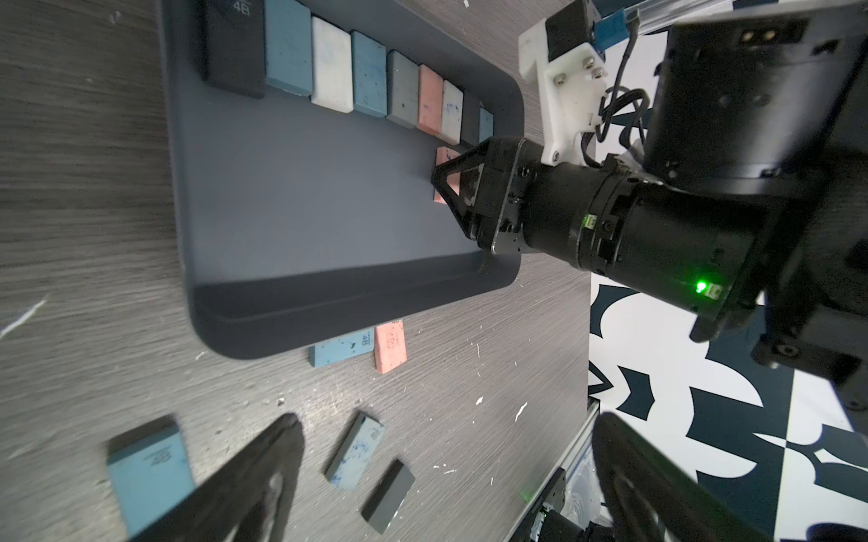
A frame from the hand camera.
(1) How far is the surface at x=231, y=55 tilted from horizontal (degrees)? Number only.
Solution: 2
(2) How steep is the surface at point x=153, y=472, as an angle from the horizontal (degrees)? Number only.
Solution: 0
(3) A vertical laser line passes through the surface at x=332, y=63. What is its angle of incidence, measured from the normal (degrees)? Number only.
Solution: 1
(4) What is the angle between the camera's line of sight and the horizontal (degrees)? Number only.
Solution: 44
